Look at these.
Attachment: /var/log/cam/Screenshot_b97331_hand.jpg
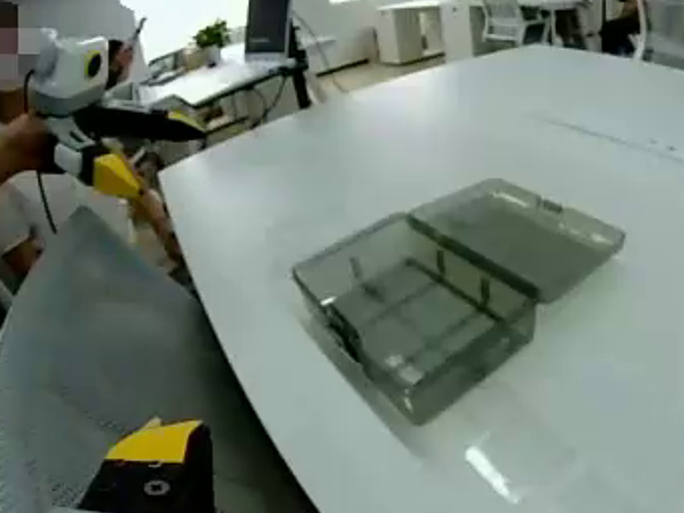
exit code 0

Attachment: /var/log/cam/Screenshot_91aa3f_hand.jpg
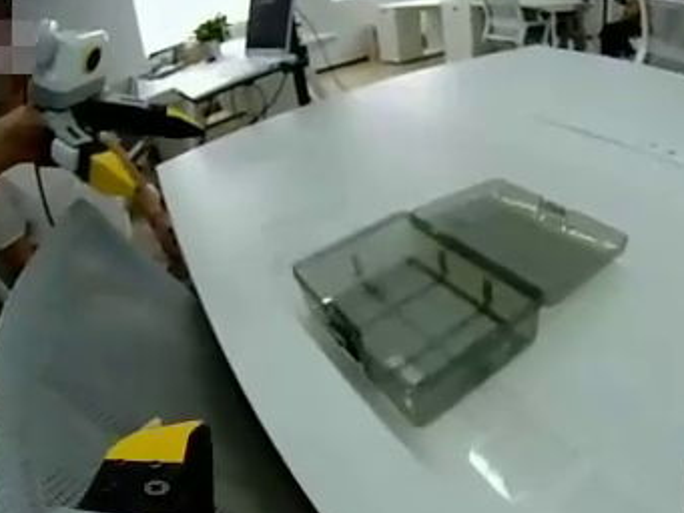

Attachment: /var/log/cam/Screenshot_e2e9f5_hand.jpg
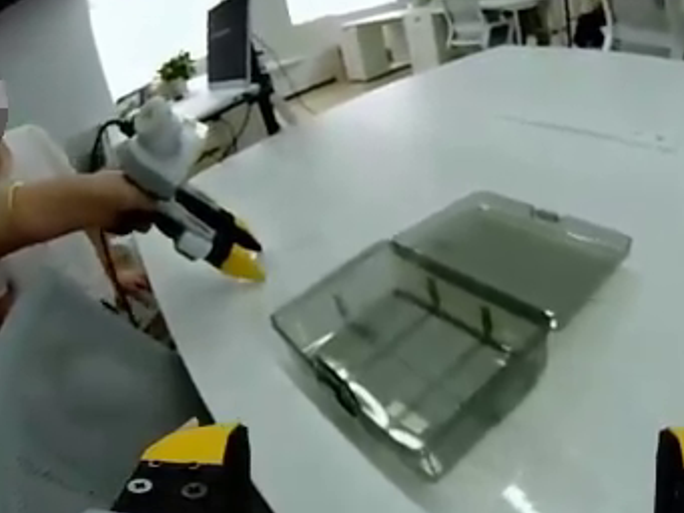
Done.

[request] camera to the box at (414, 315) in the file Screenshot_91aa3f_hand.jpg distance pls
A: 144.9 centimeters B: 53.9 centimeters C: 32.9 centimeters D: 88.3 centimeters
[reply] C
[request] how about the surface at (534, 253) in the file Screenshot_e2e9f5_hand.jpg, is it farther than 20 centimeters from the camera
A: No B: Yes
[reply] B
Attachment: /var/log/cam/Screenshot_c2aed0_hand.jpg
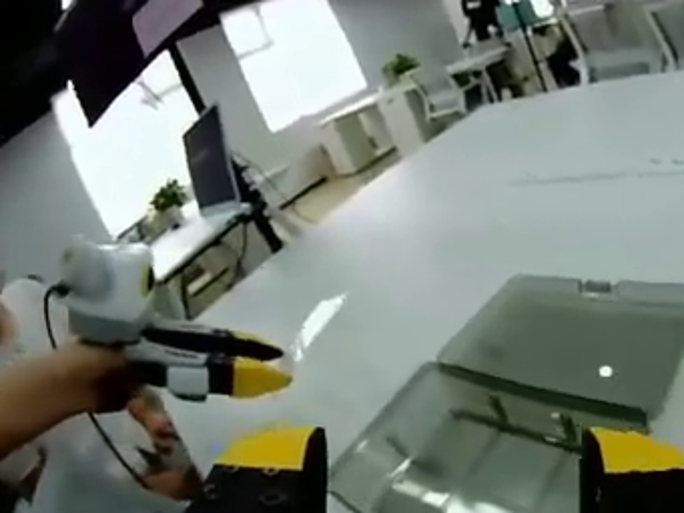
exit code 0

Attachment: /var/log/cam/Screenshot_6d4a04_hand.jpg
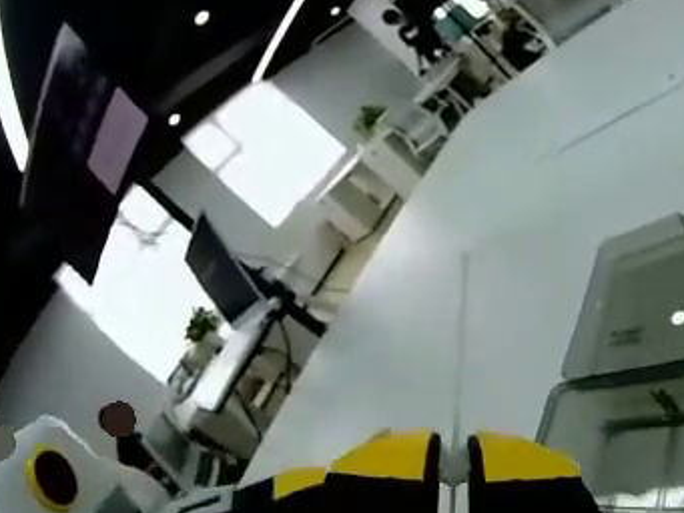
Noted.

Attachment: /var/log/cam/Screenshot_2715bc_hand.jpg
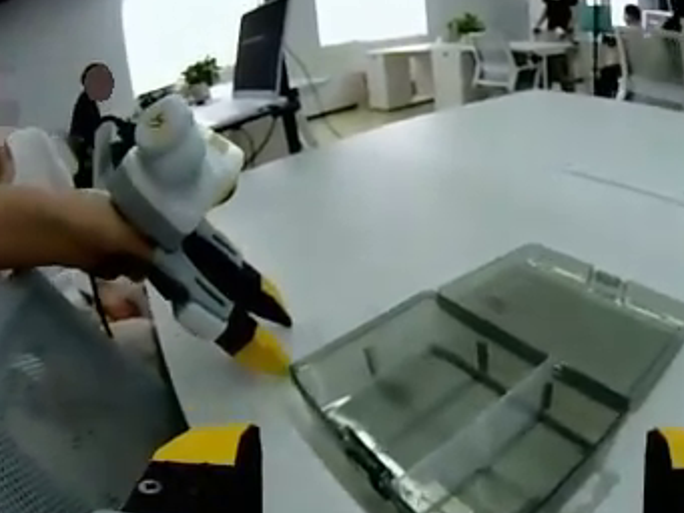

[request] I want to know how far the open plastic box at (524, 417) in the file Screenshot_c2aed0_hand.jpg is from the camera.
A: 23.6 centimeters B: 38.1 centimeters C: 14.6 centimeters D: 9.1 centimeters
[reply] A
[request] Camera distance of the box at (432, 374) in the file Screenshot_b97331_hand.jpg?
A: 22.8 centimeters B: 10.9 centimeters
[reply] A
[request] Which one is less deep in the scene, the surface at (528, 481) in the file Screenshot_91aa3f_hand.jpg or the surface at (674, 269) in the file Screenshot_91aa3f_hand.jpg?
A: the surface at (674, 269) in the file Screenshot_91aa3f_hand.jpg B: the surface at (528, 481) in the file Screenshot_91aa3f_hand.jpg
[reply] B
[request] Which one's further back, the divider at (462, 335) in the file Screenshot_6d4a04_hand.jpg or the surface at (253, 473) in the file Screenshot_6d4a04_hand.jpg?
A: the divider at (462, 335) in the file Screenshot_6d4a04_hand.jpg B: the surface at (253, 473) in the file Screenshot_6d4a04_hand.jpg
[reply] B
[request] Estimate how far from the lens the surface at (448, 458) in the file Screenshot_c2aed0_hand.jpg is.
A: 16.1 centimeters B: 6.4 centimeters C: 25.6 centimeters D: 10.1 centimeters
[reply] C
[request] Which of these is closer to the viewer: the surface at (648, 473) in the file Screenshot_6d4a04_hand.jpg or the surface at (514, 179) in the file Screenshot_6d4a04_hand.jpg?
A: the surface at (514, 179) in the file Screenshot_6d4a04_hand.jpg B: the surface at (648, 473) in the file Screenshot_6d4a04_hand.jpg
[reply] B
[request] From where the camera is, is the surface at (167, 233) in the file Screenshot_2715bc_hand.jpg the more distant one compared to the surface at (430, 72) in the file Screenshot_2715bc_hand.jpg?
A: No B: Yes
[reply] A
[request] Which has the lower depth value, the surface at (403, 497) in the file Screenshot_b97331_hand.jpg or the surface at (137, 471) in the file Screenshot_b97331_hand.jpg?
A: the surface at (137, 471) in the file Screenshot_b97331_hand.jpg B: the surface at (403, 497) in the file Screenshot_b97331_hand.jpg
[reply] A
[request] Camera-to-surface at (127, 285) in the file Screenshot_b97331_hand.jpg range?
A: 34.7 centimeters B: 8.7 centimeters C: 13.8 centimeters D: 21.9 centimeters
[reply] A
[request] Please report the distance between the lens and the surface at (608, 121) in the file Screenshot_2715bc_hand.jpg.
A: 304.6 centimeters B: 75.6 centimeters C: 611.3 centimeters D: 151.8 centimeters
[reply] B
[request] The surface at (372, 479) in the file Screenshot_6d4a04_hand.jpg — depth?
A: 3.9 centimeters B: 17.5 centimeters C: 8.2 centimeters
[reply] C
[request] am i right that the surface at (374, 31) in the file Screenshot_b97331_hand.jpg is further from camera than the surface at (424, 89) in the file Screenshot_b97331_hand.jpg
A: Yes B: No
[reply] A
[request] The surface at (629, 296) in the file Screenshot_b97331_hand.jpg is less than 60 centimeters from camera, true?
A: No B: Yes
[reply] B
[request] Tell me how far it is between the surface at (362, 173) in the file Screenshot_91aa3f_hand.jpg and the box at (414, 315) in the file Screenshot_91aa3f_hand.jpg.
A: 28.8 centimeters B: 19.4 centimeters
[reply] A
